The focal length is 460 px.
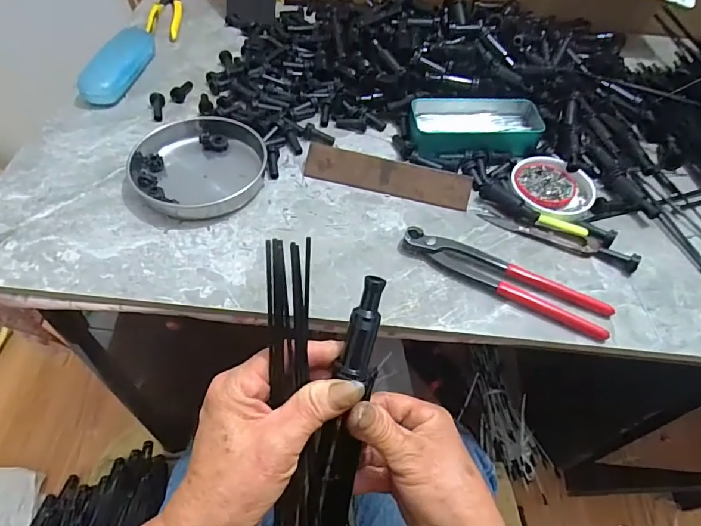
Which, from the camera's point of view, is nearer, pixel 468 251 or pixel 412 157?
pixel 468 251

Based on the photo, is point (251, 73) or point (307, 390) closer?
point (307, 390)

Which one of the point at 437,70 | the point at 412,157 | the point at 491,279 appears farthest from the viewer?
the point at 437,70

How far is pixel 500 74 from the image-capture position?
0.585 meters

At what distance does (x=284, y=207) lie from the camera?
486 mm

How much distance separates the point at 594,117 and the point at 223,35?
554mm

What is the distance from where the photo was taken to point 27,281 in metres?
0.415

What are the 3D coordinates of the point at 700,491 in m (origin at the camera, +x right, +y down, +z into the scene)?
(0.758, 0.494, 0.995)

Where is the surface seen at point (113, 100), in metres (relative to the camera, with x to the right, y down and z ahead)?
(-0.305, -0.209, 0.591)

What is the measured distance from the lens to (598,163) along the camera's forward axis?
0.547 m

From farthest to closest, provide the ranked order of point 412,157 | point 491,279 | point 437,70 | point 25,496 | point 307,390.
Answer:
1. point 25,496
2. point 437,70
3. point 412,157
4. point 491,279
5. point 307,390

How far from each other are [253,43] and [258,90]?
130 mm

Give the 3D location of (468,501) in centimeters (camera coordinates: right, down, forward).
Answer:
(7.0, 14.1, 27.3)

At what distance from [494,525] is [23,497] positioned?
1104mm

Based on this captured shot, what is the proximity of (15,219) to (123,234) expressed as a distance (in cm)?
11.3

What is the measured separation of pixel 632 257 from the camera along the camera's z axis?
449 millimetres

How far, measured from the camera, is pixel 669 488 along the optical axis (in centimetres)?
104.4

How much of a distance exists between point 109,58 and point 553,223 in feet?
1.924

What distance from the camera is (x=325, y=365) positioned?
28.8cm

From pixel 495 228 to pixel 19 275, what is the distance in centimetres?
46.1

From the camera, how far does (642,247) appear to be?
1.539ft

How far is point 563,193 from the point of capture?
0.506m

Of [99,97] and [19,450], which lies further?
[19,450]
